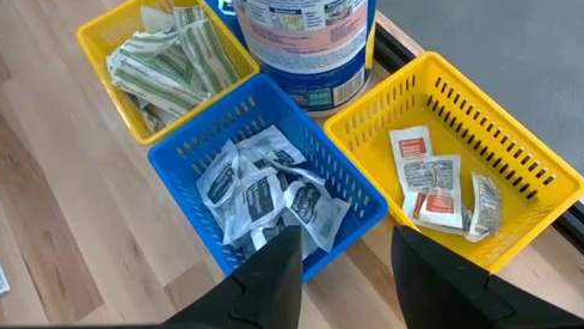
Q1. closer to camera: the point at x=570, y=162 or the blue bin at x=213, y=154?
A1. the blue bin at x=213, y=154

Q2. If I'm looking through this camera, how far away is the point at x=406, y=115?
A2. about 13.3 in

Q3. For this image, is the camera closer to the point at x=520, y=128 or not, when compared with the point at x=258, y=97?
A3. yes

